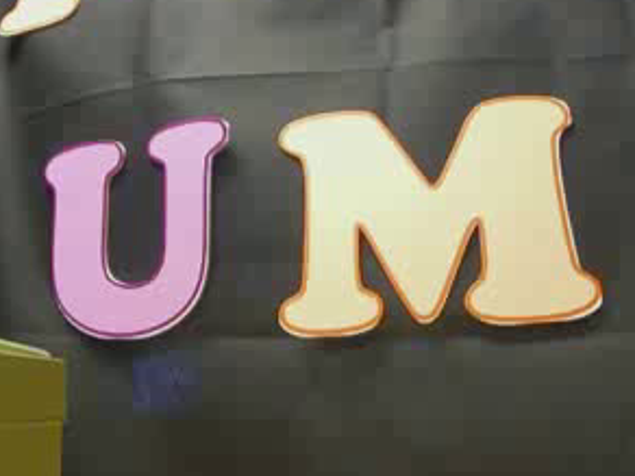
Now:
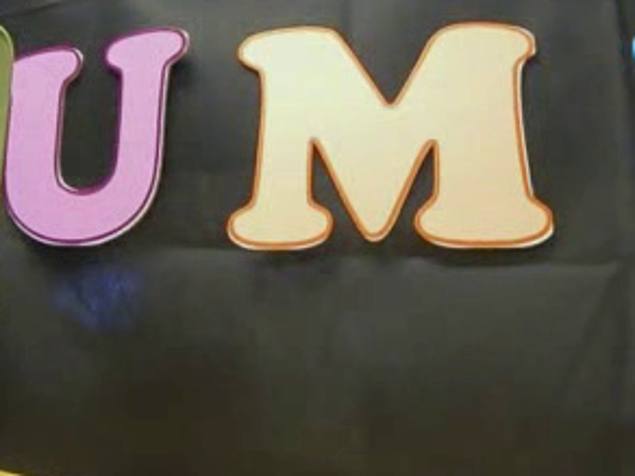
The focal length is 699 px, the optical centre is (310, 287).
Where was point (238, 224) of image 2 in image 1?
[289, 313]
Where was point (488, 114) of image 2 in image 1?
[529, 188]
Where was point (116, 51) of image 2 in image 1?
[158, 142]
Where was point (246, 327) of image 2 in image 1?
[304, 415]
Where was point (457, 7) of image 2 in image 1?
[491, 82]
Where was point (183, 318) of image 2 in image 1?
[240, 408]
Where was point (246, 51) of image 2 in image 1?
[287, 138]
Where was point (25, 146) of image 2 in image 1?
[72, 242]
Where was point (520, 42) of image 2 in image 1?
[555, 113]
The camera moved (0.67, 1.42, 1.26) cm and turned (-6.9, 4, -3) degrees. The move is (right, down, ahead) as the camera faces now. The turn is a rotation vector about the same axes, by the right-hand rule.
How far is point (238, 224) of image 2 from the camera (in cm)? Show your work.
In image 1: (289, 313)
Lens distortion: too large to triangulate
Estimated depth ≈ 82.1 cm
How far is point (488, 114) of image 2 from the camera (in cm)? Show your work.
In image 1: (529, 188)
Lens distortion: too large to triangulate
Estimated depth ≈ 76.7 cm
